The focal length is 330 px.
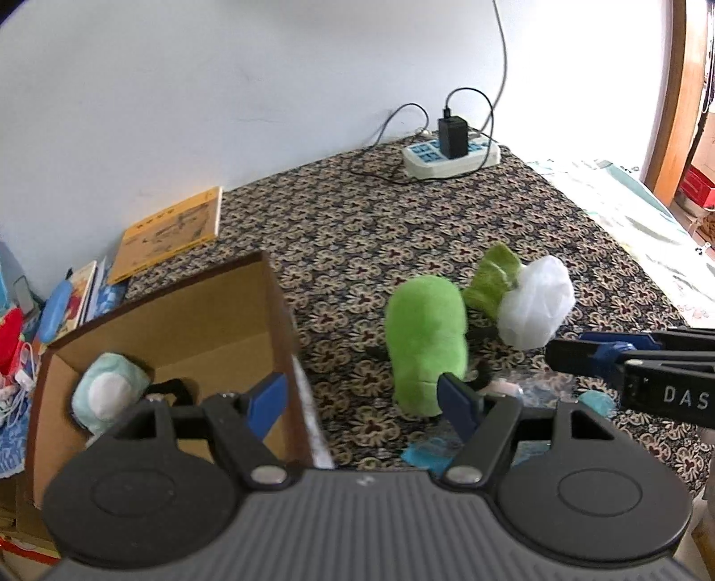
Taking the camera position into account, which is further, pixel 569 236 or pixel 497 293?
pixel 569 236

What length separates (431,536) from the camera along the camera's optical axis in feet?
0.144

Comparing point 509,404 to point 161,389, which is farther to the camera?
point 161,389

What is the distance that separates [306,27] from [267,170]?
311 mm

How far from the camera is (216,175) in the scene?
2.001 feet

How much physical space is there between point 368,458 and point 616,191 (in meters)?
0.853

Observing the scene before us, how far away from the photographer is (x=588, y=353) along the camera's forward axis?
13.5cm

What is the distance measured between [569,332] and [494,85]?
62.5 cm

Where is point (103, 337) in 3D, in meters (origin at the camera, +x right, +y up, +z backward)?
(-0.306, -0.047, -0.293)

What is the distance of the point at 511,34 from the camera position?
53.2 cm

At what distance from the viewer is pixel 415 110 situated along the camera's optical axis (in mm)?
639

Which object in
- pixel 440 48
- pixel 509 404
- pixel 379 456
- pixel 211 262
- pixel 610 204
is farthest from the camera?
pixel 610 204

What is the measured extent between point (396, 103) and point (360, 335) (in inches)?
20.62

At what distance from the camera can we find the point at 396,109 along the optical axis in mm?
626

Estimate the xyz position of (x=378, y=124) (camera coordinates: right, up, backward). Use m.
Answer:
(0.021, 0.366, -0.641)

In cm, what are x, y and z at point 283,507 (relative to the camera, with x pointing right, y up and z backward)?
(-1.5, -3.8, -5.0)

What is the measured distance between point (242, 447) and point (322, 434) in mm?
232

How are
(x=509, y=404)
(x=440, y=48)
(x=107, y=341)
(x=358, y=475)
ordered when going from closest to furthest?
(x=358, y=475) → (x=509, y=404) → (x=107, y=341) → (x=440, y=48)

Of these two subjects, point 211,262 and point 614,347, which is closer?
point 614,347

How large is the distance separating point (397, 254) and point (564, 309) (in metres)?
0.226

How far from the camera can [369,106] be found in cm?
60.8

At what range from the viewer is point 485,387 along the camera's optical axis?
0.873ft

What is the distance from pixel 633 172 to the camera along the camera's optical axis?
0.713 m
